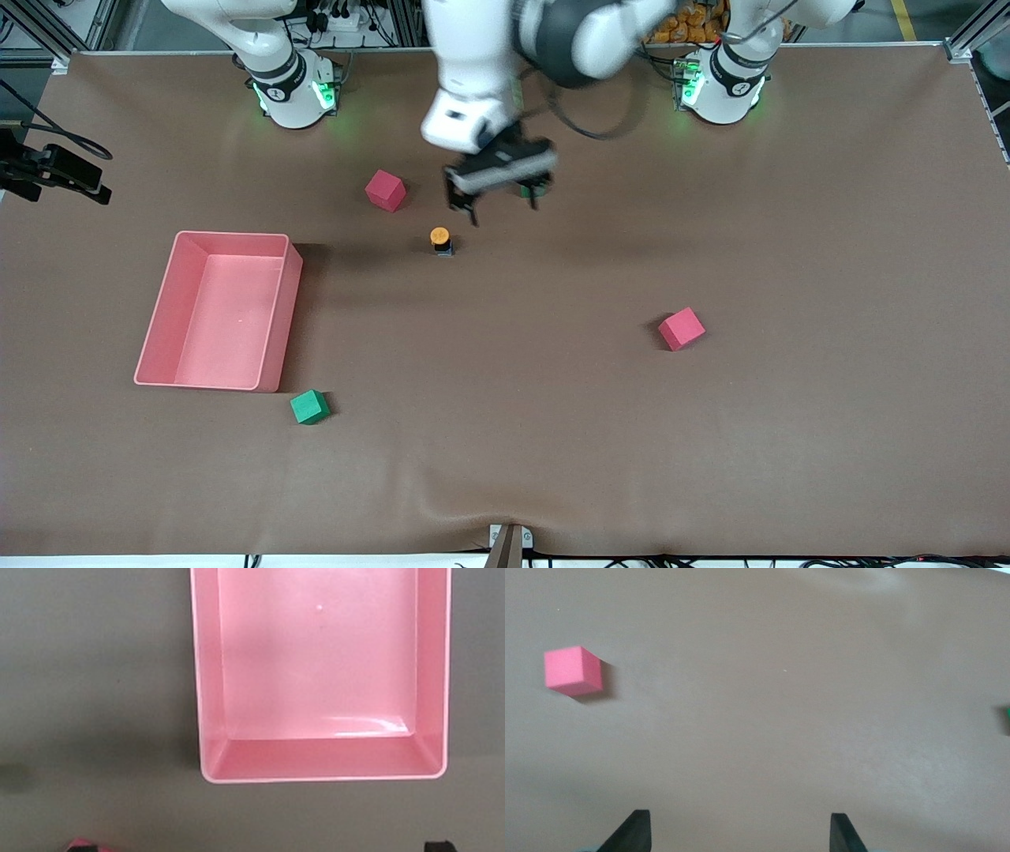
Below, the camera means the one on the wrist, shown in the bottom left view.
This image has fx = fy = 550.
<question>What is the projected distance from the fingertips to the pink rectangular plastic tray near x=320, y=760 along the approach direction?</question>
<answer>about 40.9 centimeters</answer>
<question>I need to center on the pink rectangular plastic tray near x=320, y=760. Shift left or right?</question>
<answer>right</answer>
